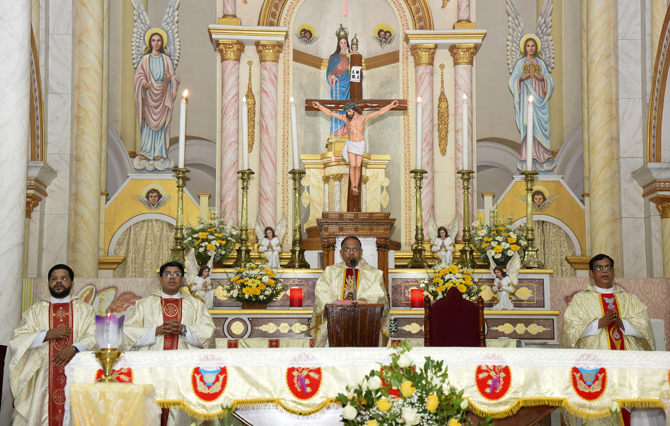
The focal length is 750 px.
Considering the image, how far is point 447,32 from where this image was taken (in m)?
12.2

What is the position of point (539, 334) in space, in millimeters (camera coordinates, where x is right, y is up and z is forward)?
(2163, -1281, 7992)

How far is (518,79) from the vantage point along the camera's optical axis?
1268 cm

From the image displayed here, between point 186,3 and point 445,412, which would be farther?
point 186,3

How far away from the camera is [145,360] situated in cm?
503

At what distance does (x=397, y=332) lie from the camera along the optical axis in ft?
26.6

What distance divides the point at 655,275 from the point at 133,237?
7900mm

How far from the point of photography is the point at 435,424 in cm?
431

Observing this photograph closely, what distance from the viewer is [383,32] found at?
13180 mm

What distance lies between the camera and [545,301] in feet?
27.2

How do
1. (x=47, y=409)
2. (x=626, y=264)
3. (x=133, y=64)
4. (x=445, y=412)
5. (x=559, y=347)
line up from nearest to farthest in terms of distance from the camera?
(x=445, y=412), (x=47, y=409), (x=559, y=347), (x=626, y=264), (x=133, y=64)

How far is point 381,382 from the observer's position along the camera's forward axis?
462cm

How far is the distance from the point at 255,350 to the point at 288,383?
0.32m

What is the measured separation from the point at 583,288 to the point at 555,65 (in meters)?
5.28

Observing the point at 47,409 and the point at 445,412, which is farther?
the point at 47,409

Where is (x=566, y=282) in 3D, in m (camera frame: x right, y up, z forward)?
(2.68, -0.80, 8.70)

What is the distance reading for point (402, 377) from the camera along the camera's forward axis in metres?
4.56

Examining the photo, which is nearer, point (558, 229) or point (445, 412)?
point (445, 412)

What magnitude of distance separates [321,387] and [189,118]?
8.45 metres

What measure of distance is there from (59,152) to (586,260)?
322 inches

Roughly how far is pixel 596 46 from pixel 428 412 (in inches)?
340

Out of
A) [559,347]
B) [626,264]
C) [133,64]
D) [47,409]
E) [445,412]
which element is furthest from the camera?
[133,64]

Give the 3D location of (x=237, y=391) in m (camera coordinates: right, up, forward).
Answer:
(-0.65, -1.19, 5.04)
